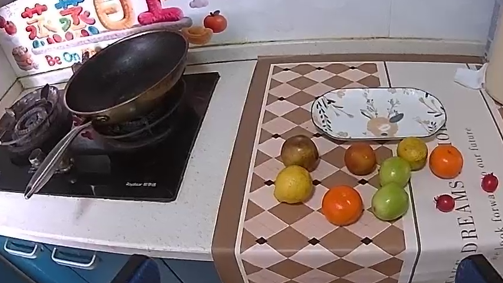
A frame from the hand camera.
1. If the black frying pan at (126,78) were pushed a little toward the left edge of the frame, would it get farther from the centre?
Yes
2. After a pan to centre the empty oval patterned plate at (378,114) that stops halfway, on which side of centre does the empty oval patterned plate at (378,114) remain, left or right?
Right
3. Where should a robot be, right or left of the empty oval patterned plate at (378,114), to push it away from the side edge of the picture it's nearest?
Right
